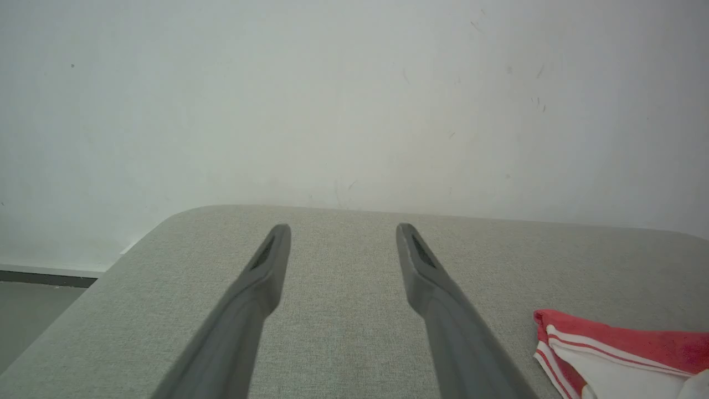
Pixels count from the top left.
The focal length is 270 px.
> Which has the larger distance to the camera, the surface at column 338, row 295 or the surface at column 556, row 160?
The surface at column 556, row 160.
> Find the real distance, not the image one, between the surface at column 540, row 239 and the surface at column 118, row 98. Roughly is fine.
84cm.
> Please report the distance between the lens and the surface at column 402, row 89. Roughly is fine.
54cm.
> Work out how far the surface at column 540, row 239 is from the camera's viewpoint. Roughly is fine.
43cm.
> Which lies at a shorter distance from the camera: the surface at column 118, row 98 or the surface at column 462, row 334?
The surface at column 462, row 334.
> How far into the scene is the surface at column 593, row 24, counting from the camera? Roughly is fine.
49cm.
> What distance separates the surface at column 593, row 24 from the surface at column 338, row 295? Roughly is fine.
67cm.
